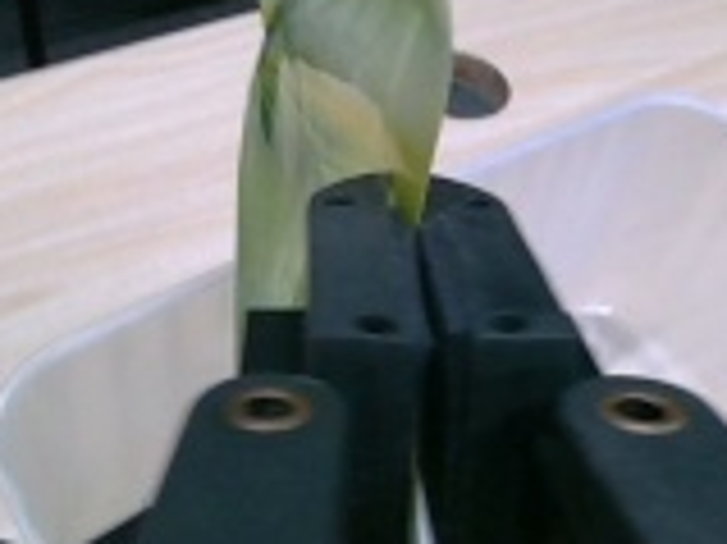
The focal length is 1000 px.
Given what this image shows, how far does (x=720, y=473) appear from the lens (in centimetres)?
6.8

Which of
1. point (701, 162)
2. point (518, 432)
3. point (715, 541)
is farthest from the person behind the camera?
point (701, 162)

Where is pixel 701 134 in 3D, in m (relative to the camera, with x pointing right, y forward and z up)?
(0.103, 0.305, 0.042)

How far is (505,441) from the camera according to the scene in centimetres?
8.4

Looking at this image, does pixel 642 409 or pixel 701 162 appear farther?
pixel 701 162

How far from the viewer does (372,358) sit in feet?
0.269

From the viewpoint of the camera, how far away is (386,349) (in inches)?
3.23

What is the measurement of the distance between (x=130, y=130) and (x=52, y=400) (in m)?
0.202

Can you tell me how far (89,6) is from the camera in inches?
58.99

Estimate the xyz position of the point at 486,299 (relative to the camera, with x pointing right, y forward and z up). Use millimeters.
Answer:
(11, 89, -2)

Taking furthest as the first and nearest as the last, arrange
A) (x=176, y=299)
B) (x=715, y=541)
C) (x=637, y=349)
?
(x=637, y=349) > (x=176, y=299) > (x=715, y=541)

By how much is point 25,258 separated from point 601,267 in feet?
0.660

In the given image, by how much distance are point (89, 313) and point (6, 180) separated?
0.074m

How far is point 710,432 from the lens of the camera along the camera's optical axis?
72 millimetres

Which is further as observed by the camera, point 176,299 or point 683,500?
point 176,299

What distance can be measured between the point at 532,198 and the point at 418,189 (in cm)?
19.2

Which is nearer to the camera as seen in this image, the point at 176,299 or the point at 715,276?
the point at 176,299

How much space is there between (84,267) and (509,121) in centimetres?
19.5

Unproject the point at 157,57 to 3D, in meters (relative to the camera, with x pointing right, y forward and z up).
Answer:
(-0.091, 0.434, 0.095)

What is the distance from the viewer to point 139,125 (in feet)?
1.317

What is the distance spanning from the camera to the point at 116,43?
1.444 metres

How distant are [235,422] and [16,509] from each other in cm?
14.2

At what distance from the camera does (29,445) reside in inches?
8.44
